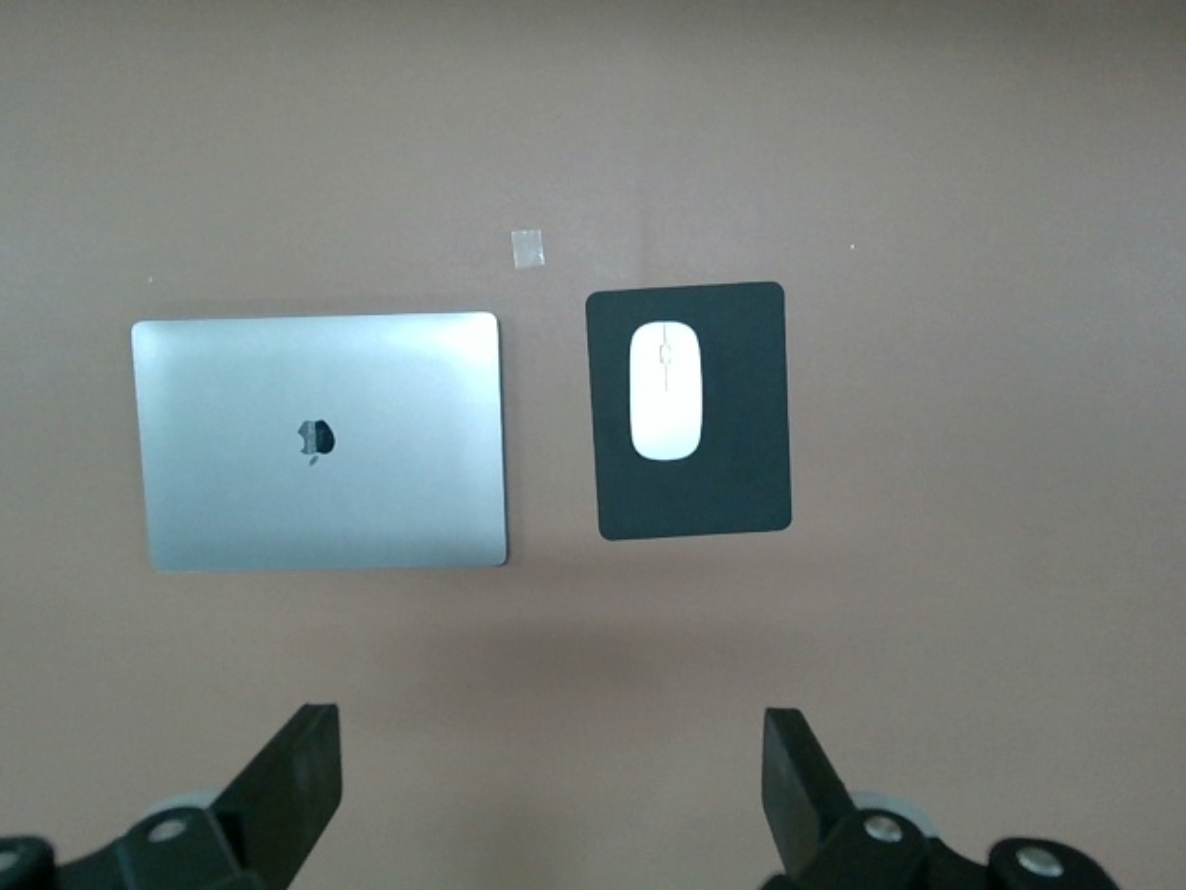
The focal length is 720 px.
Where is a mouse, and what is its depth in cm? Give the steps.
Position in the image: (664, 347)
Opposite edges: (666, 321), (666, 460)
Span in the image = 460 - 321 = 139 px
True span ≈ 11.5 cm
Depth = focal length * true span / span in the image = 720 * 11.5 / 139 = 59.6 cm
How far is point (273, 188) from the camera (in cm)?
58.2
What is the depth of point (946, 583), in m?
0.61
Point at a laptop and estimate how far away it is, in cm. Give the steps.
Position in the image: (310, 444)
Opposite edges: (142, 448), (502, 438)
Span in the image = sqrt((502 - 142)^2 + (448 - 438)^2) = 360 px
True span ≈ 30.0 cm
Depth = focal length * true span / span in the image = 720 * 30.0 / 360 = 60.0 cm
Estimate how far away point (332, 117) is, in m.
0.58
